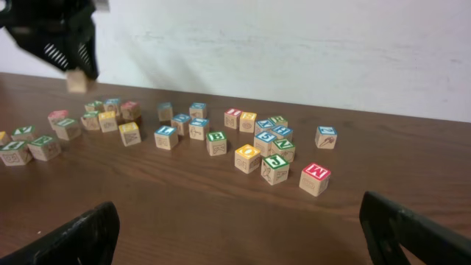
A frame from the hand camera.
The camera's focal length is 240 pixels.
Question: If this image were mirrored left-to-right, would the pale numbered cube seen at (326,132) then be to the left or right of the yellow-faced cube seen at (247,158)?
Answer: left

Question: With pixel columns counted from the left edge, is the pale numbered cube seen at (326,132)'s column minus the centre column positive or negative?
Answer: positive

